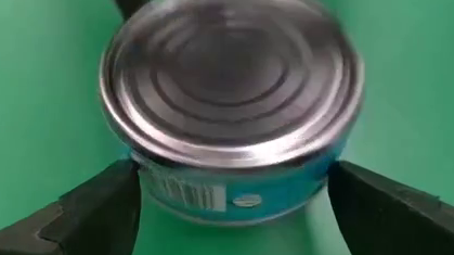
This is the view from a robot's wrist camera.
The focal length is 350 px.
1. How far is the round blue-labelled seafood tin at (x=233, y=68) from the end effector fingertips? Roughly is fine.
Roughly 3 centimetres.
